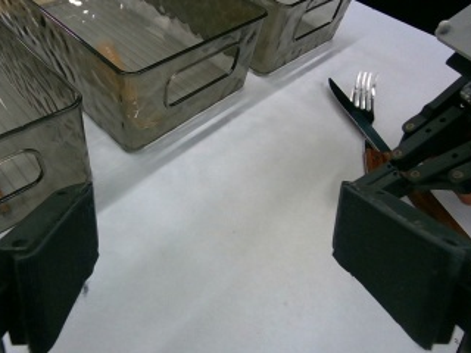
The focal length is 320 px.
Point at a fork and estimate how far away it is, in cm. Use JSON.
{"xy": [364, 91], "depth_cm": 34.6}
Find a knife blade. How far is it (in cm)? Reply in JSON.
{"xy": [356, 116], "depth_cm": 30.7}
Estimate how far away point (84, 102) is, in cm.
26.5
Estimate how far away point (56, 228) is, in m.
0.072
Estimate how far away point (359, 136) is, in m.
0.303
